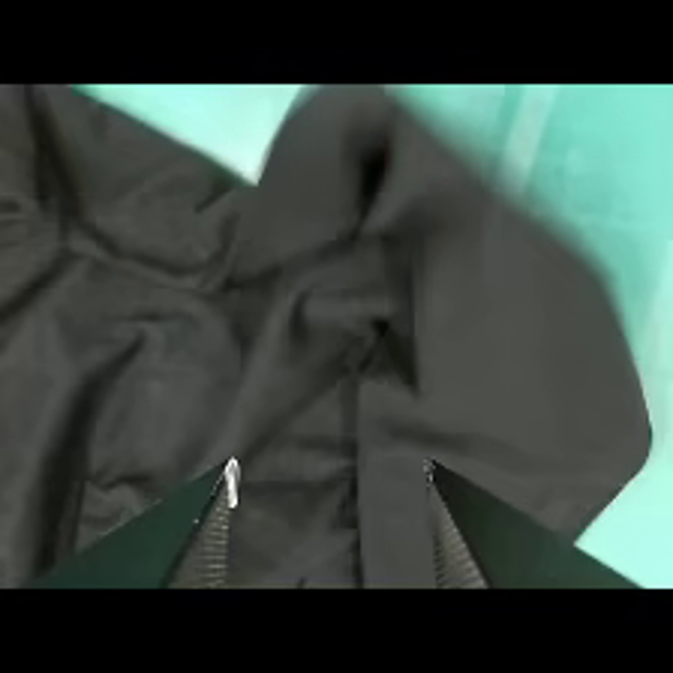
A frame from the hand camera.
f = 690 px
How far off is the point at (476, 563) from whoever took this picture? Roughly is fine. Somewhere near 13 cm.
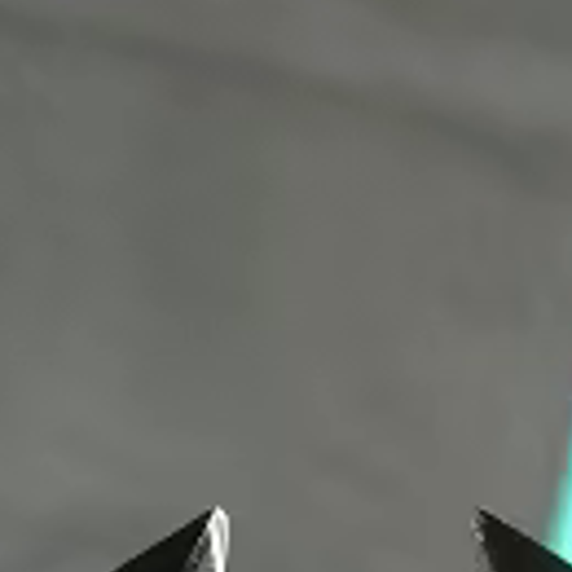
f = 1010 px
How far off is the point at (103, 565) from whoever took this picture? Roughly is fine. Somewhere near 36 cm.
